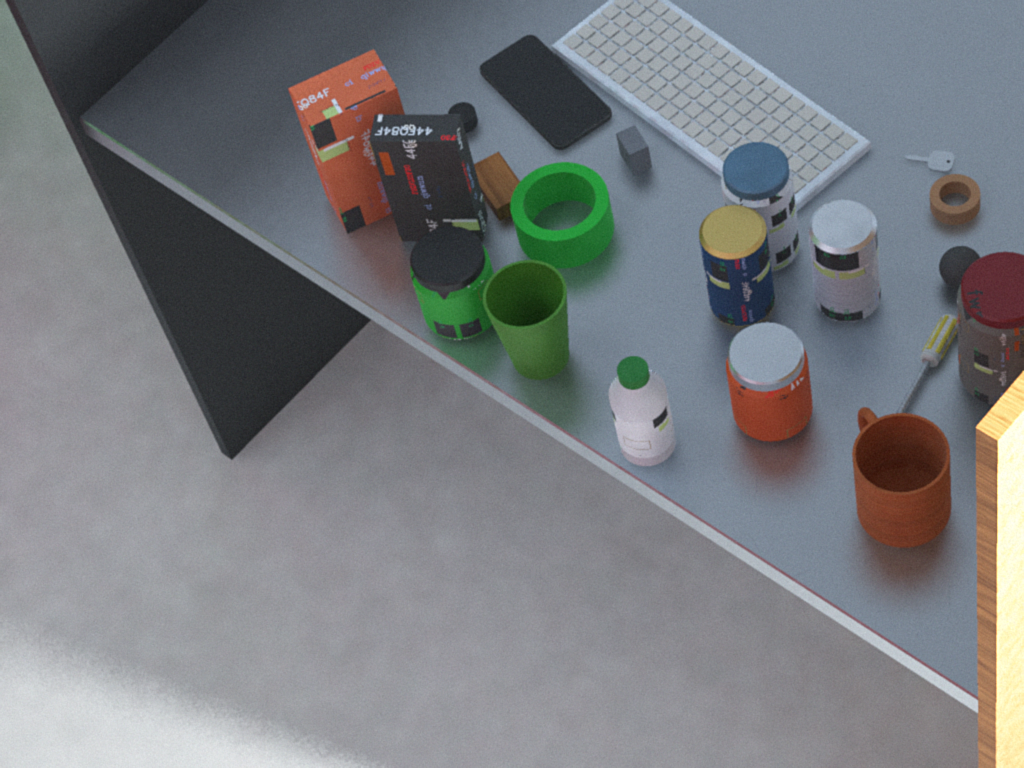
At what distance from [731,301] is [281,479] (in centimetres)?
106.0

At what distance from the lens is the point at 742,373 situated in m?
2.332

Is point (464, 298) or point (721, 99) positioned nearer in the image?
point (464, 298)

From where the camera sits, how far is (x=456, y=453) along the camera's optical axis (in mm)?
3321

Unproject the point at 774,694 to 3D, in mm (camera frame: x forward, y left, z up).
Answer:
(3048, -324, -383)

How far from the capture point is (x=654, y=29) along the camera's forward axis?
270.4 centimetres

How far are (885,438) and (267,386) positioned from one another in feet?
4.069

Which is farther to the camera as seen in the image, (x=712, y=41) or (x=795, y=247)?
(x=712, y=41)

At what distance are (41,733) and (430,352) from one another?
951 mm

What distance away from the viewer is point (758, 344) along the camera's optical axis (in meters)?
2.348

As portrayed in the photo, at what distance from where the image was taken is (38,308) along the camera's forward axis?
357.5cm

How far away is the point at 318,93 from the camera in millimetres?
2511

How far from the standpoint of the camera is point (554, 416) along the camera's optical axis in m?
2.462

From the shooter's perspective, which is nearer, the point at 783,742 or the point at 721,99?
the point at 721,99

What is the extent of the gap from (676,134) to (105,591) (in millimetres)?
1117

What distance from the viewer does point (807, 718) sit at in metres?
3.023

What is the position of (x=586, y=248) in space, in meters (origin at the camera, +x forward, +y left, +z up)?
(2.544, -0.077, 0.140)
